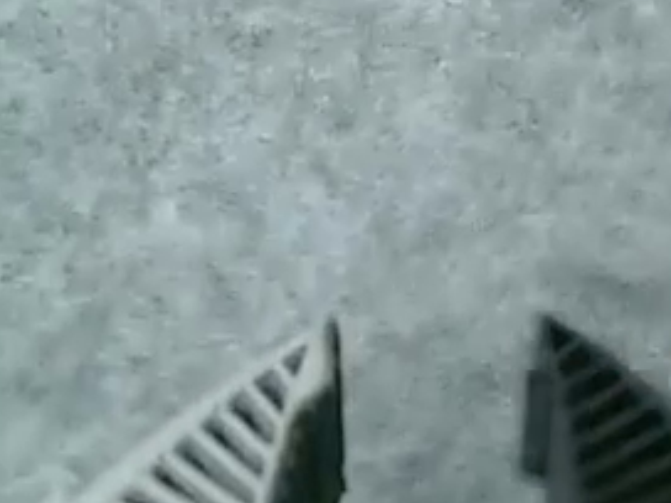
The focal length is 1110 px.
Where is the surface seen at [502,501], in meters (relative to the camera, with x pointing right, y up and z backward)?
(0.026, -0.040, -0.176)

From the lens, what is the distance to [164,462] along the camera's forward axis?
104mm

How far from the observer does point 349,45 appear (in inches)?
8.45

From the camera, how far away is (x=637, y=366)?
18.9 centimetres

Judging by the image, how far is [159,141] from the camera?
0.659 ft

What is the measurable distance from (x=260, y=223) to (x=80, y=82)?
0.138 ft

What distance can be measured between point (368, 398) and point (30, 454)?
5.1 centimetres

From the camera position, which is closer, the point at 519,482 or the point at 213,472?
the point at 213,472

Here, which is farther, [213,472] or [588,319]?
[588,319]

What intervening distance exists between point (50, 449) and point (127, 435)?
1.1cm

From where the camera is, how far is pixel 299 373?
115 millimetres

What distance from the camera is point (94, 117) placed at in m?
0.20

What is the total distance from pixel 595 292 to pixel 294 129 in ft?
0.20

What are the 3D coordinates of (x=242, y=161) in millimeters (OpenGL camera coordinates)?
(-16, 16, -201)

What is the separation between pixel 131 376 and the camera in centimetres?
18.0

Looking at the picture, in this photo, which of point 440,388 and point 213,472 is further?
point 440,388

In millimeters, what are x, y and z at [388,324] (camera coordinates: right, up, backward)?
(9, -12, -188)

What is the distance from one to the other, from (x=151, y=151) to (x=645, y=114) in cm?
9.4

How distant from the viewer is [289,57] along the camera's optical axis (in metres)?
0.21

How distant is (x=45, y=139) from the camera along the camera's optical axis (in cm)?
19.9
